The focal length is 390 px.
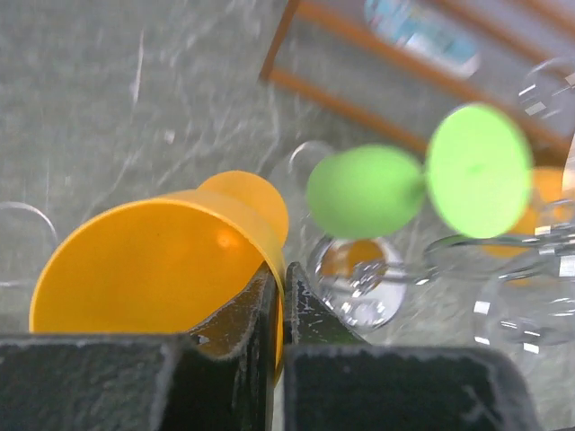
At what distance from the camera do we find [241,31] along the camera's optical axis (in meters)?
0.589

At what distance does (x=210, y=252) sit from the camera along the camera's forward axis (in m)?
0.196

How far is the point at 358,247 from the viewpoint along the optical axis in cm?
53.8

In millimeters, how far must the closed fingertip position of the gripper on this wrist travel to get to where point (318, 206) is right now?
200

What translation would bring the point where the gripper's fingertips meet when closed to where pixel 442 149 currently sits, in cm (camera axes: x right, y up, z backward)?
(8.6, 5.5, -6.1)

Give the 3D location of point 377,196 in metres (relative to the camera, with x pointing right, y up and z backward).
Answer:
(0.069, 0.015, -0.296)

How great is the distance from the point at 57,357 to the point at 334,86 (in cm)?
62.8

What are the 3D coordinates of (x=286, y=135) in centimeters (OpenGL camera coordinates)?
(-0.1, 11.8, -57.0)

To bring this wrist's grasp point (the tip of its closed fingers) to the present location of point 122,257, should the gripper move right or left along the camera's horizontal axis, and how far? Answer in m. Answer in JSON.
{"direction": "left", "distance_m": 0.069}

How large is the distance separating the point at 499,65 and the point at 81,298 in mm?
584

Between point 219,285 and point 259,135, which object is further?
point 259,135

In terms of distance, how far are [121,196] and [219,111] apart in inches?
6.93

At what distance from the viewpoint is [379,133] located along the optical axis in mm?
618

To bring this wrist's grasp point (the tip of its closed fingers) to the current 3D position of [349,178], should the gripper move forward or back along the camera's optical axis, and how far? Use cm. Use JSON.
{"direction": "forward", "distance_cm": 15.5}

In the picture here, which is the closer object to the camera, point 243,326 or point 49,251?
point 243,326

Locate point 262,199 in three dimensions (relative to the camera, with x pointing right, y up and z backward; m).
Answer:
(-0.017, 0.011, -0.270)

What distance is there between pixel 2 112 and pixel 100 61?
13.1 cm

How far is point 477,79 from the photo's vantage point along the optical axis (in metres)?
0.499

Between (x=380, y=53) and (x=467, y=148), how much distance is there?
0.295 meters

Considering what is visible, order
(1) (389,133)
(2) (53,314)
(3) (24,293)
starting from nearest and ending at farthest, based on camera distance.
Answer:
(2) (53,314) → (3) (24,293) → (1) (389,133)

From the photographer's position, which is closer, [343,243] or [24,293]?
[24,293]

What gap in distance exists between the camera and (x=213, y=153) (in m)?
0.531

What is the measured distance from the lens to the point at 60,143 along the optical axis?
1.564 feet

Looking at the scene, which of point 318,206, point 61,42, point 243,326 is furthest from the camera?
point 61,42

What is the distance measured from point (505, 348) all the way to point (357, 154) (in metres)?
0.480

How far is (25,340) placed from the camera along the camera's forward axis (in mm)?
35

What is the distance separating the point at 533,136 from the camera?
19.92 inches
